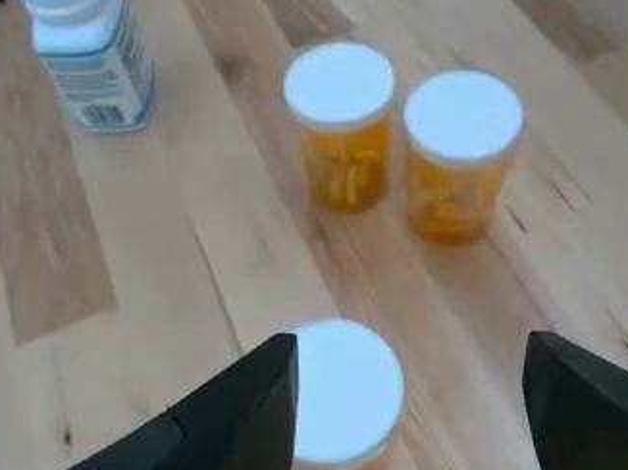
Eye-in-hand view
Is the white bottle near <91, 51> farther from the right or left edge of the photo?
a) right b) left

a

Consider two statements: the white cap near <465, 106> is to the right of the white bottle near <91, 51>, and the white cap near <465, 106> is to the left of the white bottle near <91, 51>. Which statement holds, the second claim or the first claim?
a) the second claim b) the first claim

b

